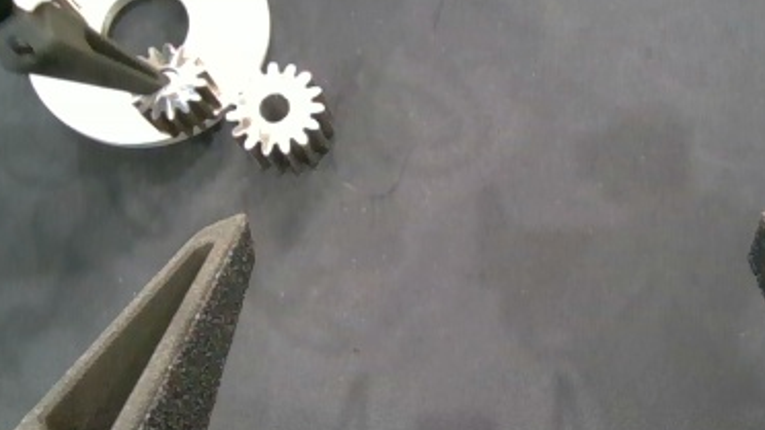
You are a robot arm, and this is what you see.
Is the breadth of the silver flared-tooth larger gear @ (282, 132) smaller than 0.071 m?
yes
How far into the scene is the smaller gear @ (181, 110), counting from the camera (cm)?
34.2 cm
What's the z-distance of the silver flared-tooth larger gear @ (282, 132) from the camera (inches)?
13.6 in
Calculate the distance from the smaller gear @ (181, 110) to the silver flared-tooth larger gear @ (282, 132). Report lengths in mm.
53 mm
